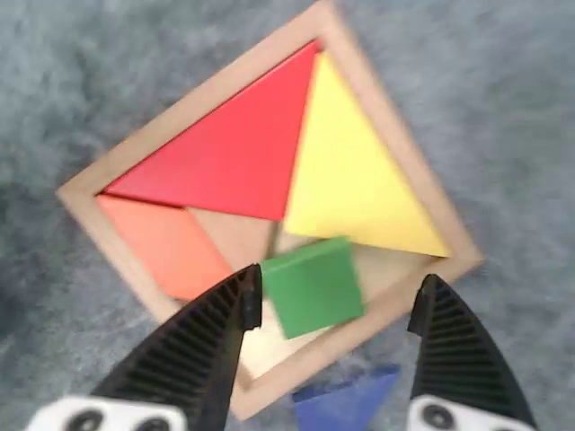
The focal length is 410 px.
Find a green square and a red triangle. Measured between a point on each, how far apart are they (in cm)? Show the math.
Green square: at (310, 282), depth ≈ 16.4 cm
Red triangle: at (230, 163), depth ≈ 15.6 cm
Offset across the image ≈ 5.6 cm
Depth offset = 16.4 - 15.6 = 0.8 cm
Distance = √(offset across the image² + depth offset²) = √(5.6² + 0.8²) = 5.7 cm
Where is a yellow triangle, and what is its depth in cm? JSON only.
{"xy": [352, 192], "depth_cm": 16.1}
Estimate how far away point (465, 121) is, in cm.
16.9
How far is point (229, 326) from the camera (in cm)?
10.3
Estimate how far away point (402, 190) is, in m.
0.162
